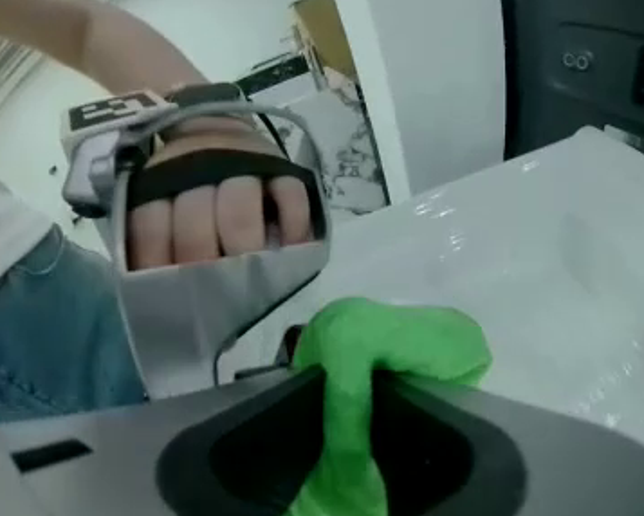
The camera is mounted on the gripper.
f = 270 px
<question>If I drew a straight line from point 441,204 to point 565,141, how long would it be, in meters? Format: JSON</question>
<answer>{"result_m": 0.176}</answer>
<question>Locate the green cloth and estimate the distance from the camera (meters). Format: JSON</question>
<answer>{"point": [395, 347], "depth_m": 0.099}</answer>
